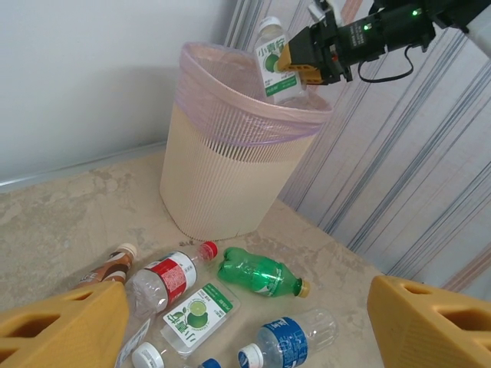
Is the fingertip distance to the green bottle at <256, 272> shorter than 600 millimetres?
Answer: yep
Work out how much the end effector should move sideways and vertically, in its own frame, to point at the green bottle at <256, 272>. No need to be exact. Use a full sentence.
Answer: To center the green bottle at <256, 272> on the tool axis, the gripper moves 20 millimetres right and 281 millimetres down.
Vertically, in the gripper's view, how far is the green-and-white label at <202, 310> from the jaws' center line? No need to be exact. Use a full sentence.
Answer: The vertical component of the green-and-white label at <202, 310>'s offset from the gripper axis, in the wrist image, is 270 millimetres down.
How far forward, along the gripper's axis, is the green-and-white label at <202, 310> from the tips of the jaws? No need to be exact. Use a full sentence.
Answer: The gripper's remaining advance to be level with the green-and-white label at <202, 310> is 223 millimetres.
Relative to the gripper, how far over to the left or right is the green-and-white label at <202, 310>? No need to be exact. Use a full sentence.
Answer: The side-to-side move that centers the gripper on the green-and-white label at <202, 310> is 58 millimetres left.
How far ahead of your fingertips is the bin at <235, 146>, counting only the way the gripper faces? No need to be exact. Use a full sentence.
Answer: To be level with the bin at <235, 146>, the gripper must still advance 357 millimetres.
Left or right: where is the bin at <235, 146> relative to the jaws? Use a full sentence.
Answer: To grasp the bin at <235, 146>, the jaws have to slide left.
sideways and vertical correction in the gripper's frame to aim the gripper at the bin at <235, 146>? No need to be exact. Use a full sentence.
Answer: The alignment correction needed for the bin at <235, 146> in the gripper's frame is 13 millimetres left and 76 millimetres down.
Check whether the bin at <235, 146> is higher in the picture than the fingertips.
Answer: Yep.
